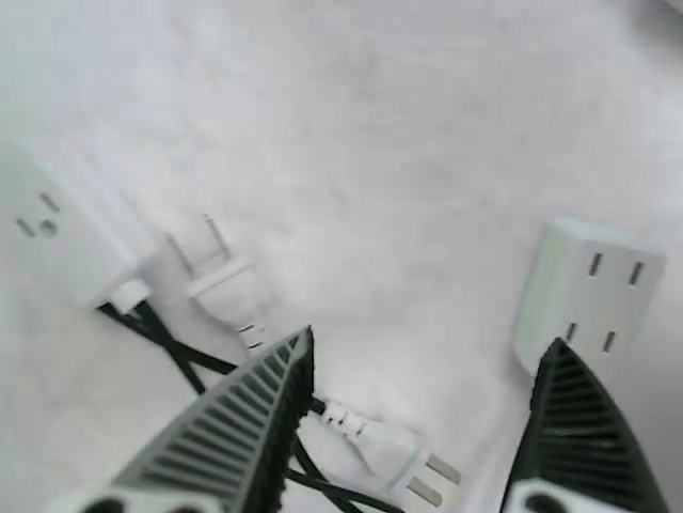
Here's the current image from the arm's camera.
The photo places the slotted outlet block near (593, 294) at a depth of 6.1 inches.
In camera coordinates, the point at (247, 136) has a depth of 5.5 inches.
The depth of the point at (145, 408) is 6.9 inches.
Between the point at (662, 475) and the white outlet near (54, 229), the one that comes first in depth is the white outlet near (54, 229).
